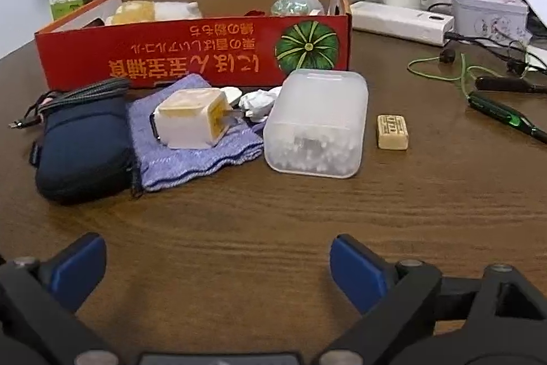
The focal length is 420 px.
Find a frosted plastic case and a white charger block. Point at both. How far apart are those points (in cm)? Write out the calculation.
Frosted plastic case: pixel (318, 123), depth ≈ 25.7 cm
White charger block: pixel (192, 118), depth ≈ 28.9 cm
Offset across the image ≈ 8.1 cm
Depth offset = 28.9 - 25.7 = 3.2 cm
Distance = sqrt(offset across the image^2 + depth offset^2) = sqrt(8.1^2 + 3.2^2) = 8.7 cm
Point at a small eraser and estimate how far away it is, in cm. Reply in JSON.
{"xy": [392, 132], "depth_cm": 28.1}
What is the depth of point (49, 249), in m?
0.23
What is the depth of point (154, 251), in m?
0.22
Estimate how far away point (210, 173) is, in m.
0.28
